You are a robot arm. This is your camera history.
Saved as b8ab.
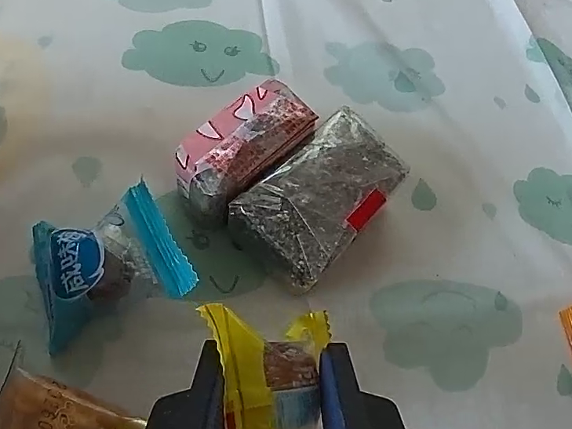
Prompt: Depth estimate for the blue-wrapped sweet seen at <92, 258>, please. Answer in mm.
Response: About 132mm.

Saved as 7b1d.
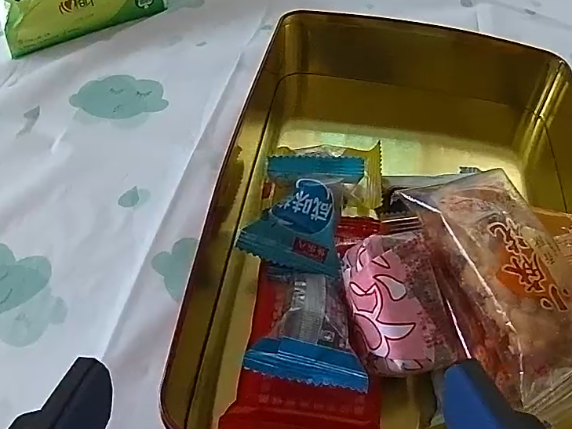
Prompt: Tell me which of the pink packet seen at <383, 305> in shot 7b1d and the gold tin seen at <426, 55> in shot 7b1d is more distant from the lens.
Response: I'd go with the gold tin.

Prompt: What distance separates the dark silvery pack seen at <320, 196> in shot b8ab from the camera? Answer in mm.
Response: The depth is 156mm.

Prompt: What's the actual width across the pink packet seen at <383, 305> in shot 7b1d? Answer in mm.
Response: Looks like 33mm.

